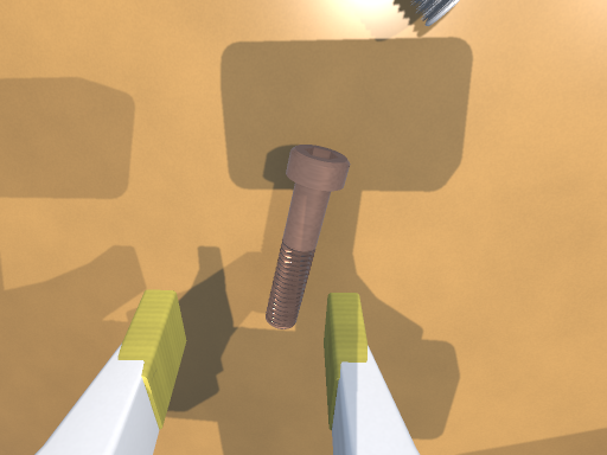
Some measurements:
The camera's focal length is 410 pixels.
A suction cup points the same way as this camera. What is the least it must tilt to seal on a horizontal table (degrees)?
26

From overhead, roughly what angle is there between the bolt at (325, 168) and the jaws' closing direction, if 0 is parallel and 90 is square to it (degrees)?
79

